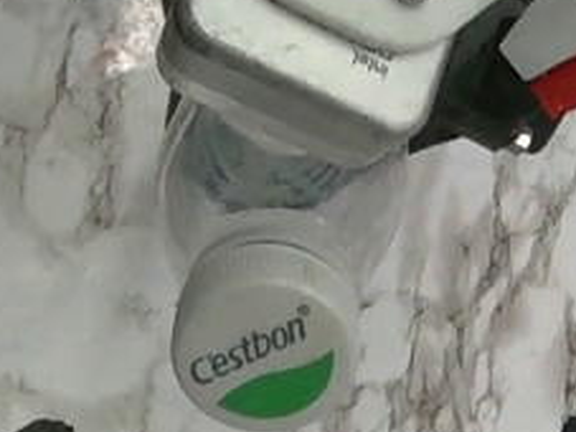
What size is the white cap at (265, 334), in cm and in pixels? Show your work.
Physical size: about 3.3 cm
Opposite edges: (265, 240), (265, 430)
Size in the image = 430 - 240 = 190 px
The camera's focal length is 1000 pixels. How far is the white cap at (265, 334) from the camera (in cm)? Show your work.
Depth = focal length * physical size / size in the image = 1000 * 3.3 / 190 = 17.4 cm
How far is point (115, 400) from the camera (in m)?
0.42
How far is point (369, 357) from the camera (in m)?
0.47
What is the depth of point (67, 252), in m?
0.41
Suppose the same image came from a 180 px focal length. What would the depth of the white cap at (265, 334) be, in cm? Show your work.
Depth = focal length * physical size / size in the image = 180 * 3.3 / 190 = 3.1 cm
